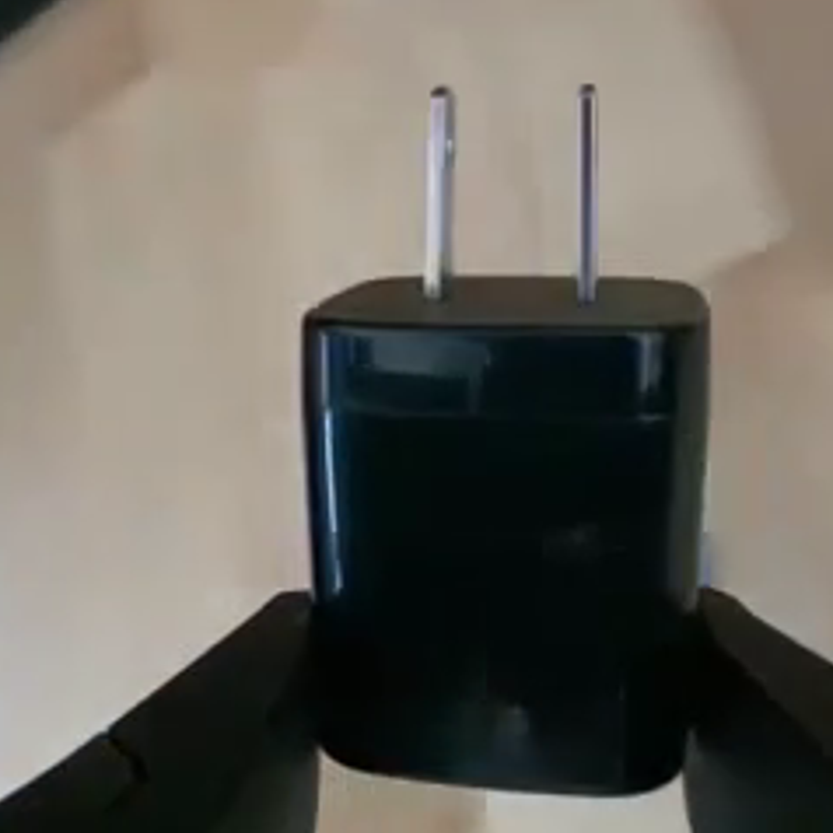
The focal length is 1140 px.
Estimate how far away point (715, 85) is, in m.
0.23
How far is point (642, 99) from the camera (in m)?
0.23
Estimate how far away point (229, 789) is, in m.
0.07
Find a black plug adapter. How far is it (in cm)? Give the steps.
Location: (505, 533)
Opposite edges: (306, 435), (705, 459)
Size in the image = √((705 − 306)² + (459 − 435)²) = 400 px
True size ≈ 3.2 cm
Distance = focal length × true size / size in the image = 1140 × 3.2 / 400 = 9.1 cm
